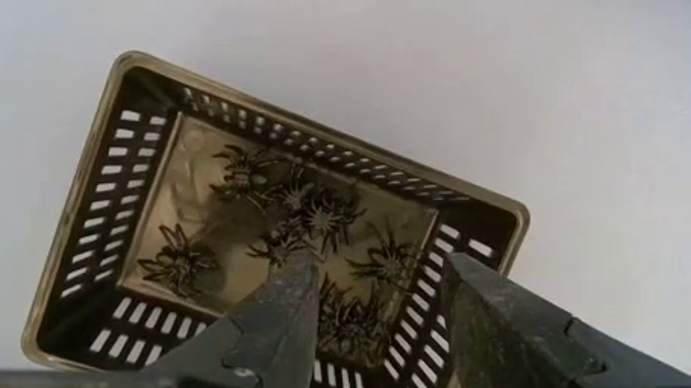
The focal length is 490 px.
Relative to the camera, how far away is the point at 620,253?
257mm

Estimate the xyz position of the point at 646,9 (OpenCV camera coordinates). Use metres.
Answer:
(0.143, -0.088, 0.240)

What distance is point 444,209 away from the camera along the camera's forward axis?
0.737 ft

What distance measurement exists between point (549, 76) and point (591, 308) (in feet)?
0.396

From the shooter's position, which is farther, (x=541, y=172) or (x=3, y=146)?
(x=541, y=172)

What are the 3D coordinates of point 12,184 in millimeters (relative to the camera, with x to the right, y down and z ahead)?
(-143, -4, 202)

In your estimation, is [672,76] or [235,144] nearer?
[235,144]

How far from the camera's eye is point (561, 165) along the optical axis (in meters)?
0.244

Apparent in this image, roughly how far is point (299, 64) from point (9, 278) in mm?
159

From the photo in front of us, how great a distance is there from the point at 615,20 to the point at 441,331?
0.552 feet

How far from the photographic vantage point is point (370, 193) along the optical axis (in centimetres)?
22.7

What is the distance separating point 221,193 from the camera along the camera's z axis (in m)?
0.216

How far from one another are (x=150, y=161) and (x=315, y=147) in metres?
0.071

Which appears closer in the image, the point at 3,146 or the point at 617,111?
the point at 3,146

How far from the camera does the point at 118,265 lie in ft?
0.681

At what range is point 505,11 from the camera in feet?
0.748

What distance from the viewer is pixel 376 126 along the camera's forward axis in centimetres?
22.6
